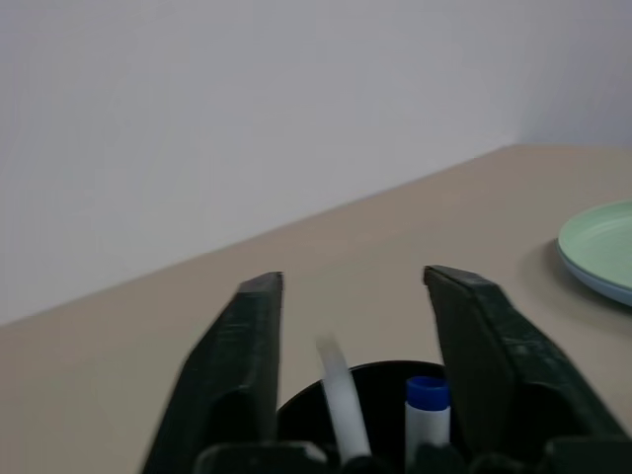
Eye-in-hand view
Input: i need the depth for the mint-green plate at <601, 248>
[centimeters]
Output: 37.6
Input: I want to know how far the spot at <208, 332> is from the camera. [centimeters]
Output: 6.9
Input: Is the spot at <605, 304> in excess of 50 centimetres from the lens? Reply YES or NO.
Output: NO
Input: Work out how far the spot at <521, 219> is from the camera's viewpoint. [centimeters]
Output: 48.0
